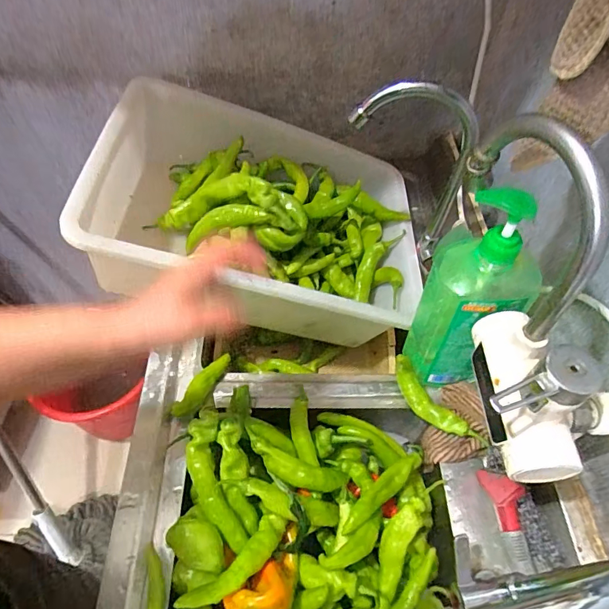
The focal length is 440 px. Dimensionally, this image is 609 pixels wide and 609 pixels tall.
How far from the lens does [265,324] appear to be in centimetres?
64.2

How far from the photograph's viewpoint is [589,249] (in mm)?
311

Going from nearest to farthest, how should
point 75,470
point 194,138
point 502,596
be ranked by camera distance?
point 502,596 → point 194,138 → point 75,470

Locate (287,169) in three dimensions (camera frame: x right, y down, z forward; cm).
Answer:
(-2.9, -23.1, 75.6)

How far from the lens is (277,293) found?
0.551 metres

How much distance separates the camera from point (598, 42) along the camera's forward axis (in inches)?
11.24

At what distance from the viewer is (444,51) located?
2.243 ft

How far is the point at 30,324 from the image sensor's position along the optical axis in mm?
344

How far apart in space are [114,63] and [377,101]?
2.016 ft

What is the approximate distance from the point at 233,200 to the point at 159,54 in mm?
385

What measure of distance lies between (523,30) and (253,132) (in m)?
0.445

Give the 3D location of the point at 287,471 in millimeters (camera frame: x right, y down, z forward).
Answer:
(-20, 192, 510)

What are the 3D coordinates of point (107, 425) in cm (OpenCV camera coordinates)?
(-57.4, 35.4, 129.1)

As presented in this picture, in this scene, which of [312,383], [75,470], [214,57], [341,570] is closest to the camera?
[341,570]

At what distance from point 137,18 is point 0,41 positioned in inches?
12.29

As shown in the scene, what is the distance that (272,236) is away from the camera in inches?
25.22

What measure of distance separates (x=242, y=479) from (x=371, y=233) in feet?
1.511

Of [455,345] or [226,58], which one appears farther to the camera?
[226,58]

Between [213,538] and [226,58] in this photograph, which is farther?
[226,58]

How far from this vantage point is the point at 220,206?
0.638 meters

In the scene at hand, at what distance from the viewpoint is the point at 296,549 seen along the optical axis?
49.4 centimetres

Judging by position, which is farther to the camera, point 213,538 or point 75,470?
point 75,470

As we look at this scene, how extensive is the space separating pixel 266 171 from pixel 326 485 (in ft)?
1.665
